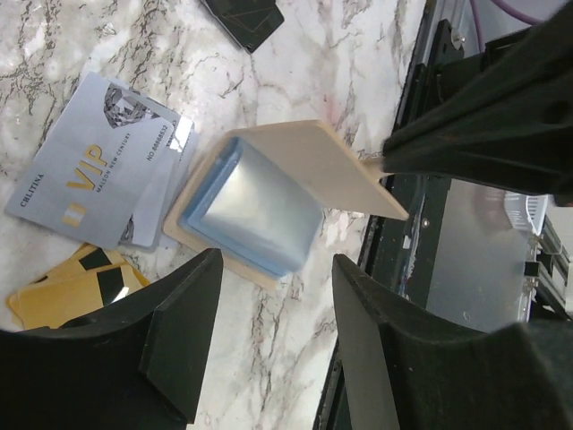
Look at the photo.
The grey card at pixel column 81, row 190 — how long is it?
Options: 0.049 m | 0.086 m
0.086 m
How far does the camera sit from the grey card at pixel column 81, row 190?
Options: 0.186 m | 0.097 m | 0.050 m | 0.357 m
0.186 m
